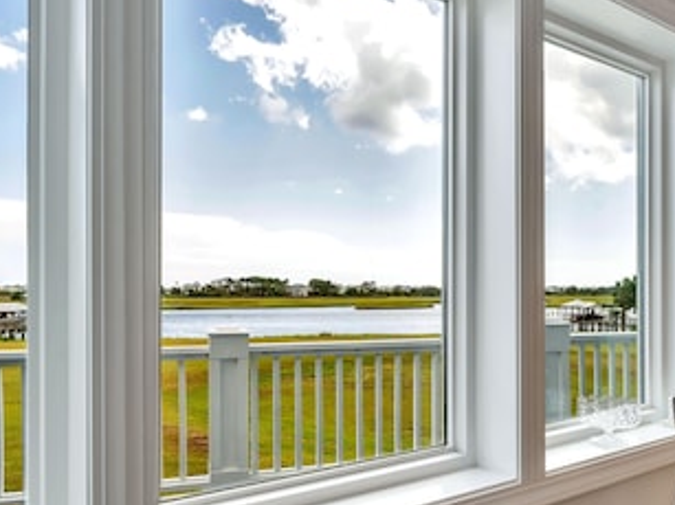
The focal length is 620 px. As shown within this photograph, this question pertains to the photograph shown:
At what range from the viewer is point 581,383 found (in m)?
2.18

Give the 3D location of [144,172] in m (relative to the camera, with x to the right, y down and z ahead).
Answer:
(-0.35, -0.14, 1.22)

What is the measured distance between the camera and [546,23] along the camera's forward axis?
2.14 meters

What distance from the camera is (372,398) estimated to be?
1.85m

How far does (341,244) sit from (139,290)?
0.68 m

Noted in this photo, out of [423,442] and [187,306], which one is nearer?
[187,306]

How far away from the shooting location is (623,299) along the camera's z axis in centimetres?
237

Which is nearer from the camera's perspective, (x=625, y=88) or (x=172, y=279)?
(x=172, y=279)

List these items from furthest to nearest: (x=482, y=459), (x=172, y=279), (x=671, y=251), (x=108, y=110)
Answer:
(x=671, y=251)
(x=482, y=459)
(x=172, y=279)
(x=108, y=110)

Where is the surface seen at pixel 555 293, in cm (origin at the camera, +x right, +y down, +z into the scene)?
(77, 15, 211)

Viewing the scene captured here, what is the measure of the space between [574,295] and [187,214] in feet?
4.60

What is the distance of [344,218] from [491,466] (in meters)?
0.84

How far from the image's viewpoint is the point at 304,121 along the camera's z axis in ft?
5.53

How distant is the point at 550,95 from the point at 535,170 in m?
0.53

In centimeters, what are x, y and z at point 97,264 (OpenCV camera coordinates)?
(-42, 3, 116)

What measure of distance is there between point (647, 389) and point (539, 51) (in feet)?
4.74

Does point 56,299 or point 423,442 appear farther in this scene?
point 423,442

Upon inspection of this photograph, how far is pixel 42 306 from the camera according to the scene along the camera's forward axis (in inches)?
50.1

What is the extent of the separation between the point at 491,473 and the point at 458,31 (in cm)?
133

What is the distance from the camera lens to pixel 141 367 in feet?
3.86

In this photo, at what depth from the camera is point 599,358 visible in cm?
226

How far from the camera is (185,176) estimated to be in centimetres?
151

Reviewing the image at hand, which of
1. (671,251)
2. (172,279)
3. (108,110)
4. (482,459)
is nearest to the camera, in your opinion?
(108,110)
